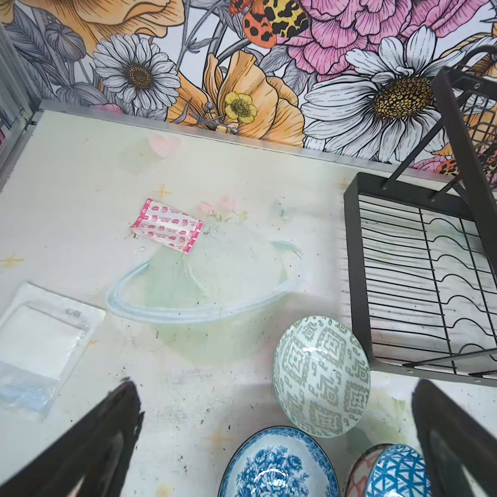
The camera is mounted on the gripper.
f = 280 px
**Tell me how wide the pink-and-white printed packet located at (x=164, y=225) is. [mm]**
Best guess: 54mm.

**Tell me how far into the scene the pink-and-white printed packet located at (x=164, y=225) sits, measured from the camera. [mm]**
Estimated at 410mm.

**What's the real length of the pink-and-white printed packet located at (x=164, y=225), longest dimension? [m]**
0.088m.

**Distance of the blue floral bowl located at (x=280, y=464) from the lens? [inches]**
Its depth is about 12.1in.

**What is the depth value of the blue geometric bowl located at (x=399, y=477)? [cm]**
Approximately 26.3cm.

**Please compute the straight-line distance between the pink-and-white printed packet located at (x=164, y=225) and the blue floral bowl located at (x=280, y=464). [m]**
It comes to 0.321m.

